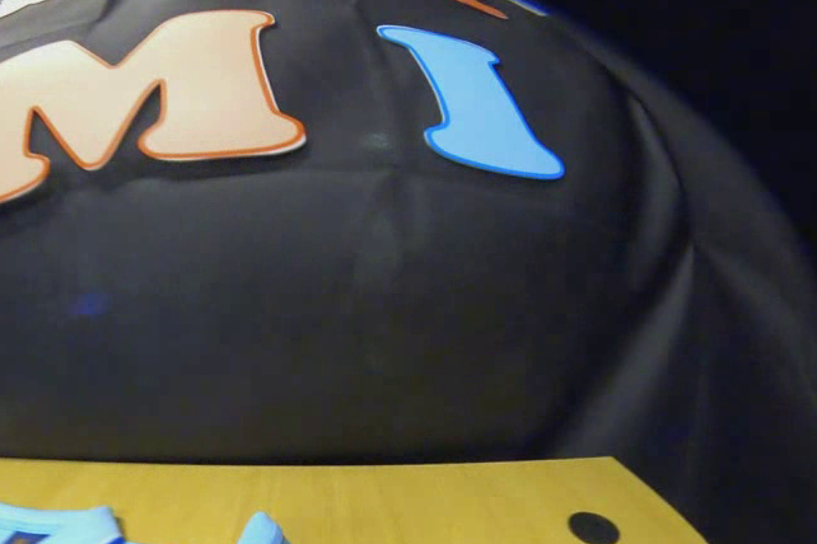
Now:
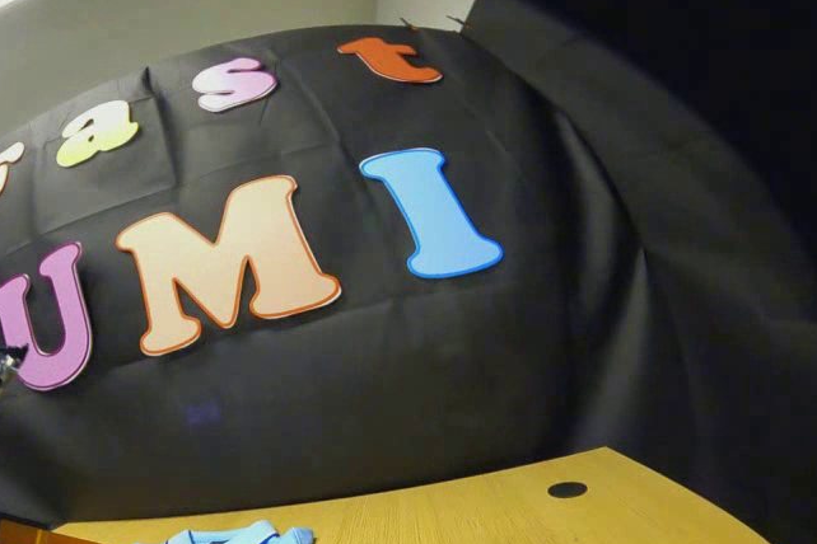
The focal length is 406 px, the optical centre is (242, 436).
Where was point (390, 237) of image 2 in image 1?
[402, 97]
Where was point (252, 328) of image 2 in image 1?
[135, 174]
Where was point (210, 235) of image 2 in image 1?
[114, 58]
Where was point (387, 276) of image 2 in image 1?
[387, 140]
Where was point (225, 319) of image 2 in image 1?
[92, 158]
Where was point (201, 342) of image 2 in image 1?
[45, 191]
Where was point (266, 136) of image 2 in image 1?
out of view
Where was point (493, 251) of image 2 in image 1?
[552, 165]
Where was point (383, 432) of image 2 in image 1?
[325, 379]
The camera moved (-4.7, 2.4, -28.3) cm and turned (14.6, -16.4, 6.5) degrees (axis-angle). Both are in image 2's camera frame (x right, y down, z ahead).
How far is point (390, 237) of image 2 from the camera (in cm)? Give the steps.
In image 1: (402, 97)
Lens distortion: too large to triangulate
Estimated depth ≈ 55.8 cm
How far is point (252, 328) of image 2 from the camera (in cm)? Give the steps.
In image 1: (135, 174)
Lens distortion: too large to triangulate
Estimated depth ≈ 65.6 cm
